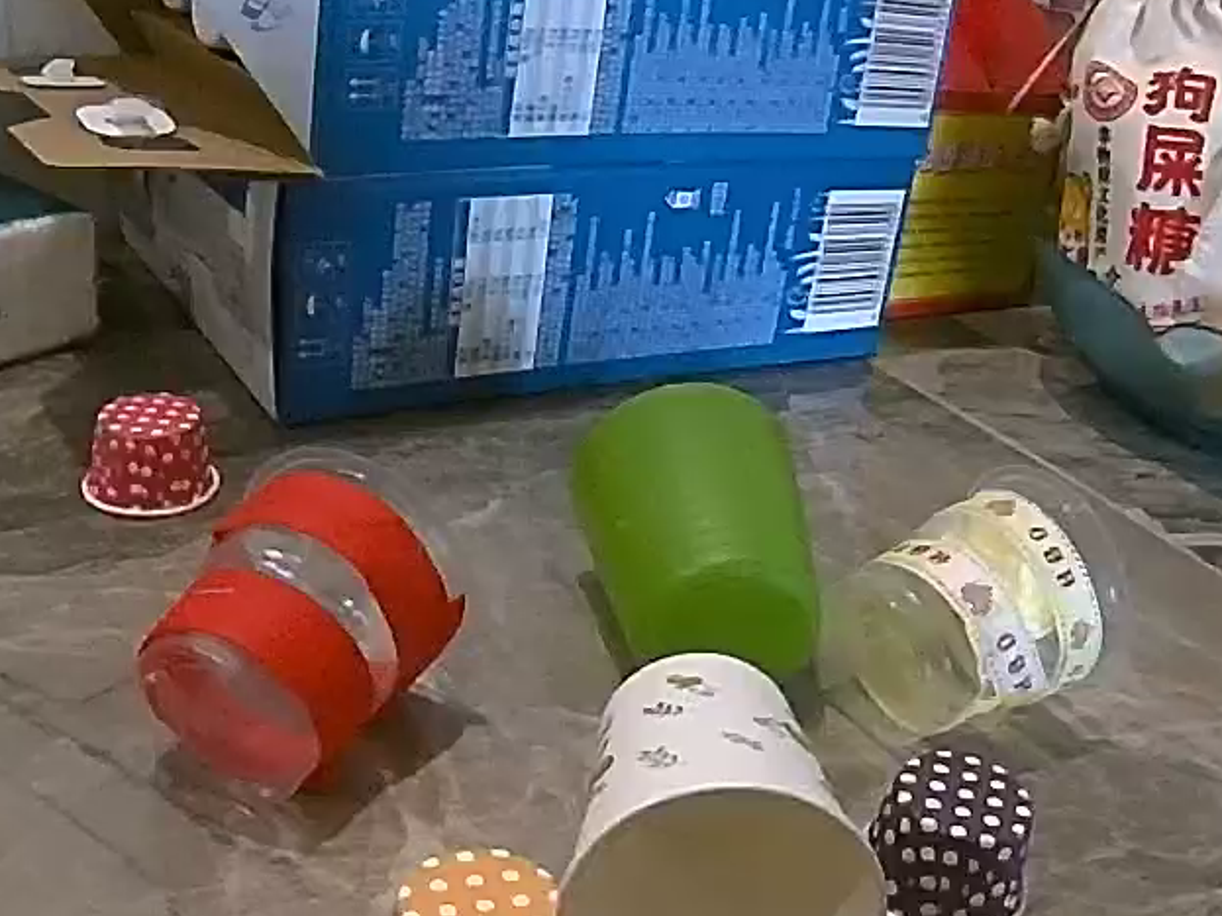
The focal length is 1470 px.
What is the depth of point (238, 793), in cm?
37.9
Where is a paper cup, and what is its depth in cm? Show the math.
Location: (716, 852)
Edge pixels: (579, 819), (882, 894)
Apparent size = sqrt((882 - 579)^2 + (894 - 819)^2) = 312 px
Physical size: about 6.6 cm
Distance = focal length * physical size / apparent size = 1470 * 6.6 / 312 = 31.1 cm
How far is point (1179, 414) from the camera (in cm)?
61.3
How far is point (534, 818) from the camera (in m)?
0.383
